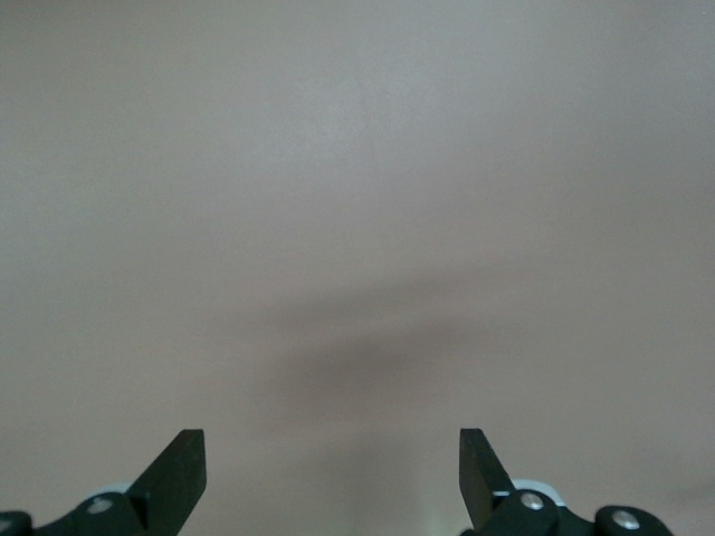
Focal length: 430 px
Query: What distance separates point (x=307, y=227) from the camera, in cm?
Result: approx. 54.3 centimetres
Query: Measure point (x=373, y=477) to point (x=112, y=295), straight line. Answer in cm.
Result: approx. 43.2 centimetres
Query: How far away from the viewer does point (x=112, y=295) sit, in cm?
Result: approx. 56.2 centimetres
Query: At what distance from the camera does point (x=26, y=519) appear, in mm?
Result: approx. 99 millimetres
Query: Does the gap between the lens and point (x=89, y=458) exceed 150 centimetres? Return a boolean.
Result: false
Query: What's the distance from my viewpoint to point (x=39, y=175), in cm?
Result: approx. 53.3 centimetres
